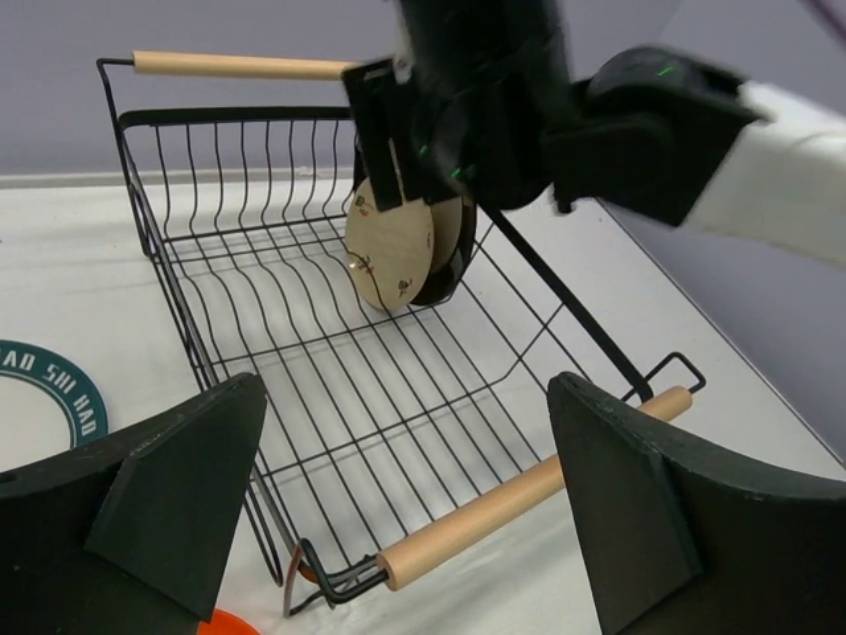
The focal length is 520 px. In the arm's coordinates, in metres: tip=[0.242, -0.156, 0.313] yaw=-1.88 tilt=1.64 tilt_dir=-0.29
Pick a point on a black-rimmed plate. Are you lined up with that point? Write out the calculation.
Black-rimmed plate: at (456, 258)
Where the gripper would land if lowered vertically: (298, 631)
Gap right in the image ≈ 0.090 m
Gap up in the image ≈ 0.297 m
Image right, in the arm's axes = (cos(yaw), sin(yaw)) = (cos(-1.88), sin(-1.88)) = (-0.304, -0.953)
Image up, in the arm's axes = (-sin(yaw), cos(yaw)) = (0.953, -0.304)
Move = gap right · image right + gap up · image up = 0.090 · (-0.304, -0.953) + 0.297 · (0.953, -0.304) = (0.256, -0.176) m
Goal = tip + move = (0.242, -0.156) + (0.256, -0.176) = (0.498, -0.332) m
Distance to move = √(0.256² + (-0.176)²) = 0.311 m
Lined up (within 0.02 m)? 0.311 ≥ 0.02, so no
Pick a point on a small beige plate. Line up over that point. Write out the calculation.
Small beige plate: at (393, 253)
Where the gripper would land if lowered vertically: (298, 631)
Gap right in the image ≈ 0.035 m
Gap up in the image ≈ 0.340 m
Image right, in the arm's axes = (cos(yaw), sin(yaw)) = (cos(-1.88), sin(-1.88)) = (-0.304, -0.953)
Image up, in the arm's axes = (-sin(yaw), cos(yaw)) = (0.953, -0.304)
Move = gap right · image right + gap up · image up = 0.035 · (-0.304, -0.953) + 0.340 · (0.953, -0.304) = (0.313, -0.137) m
Goal = tip + move = (0.242, -0.156) + (0.313, -0.137) = (0.555, -0.293) m
Distance to move = √(0.313² + (-0.137)²) = 0.342 m
Lined up before moving (within 0.02 m)? 0.342 ≥ 0.02, so no
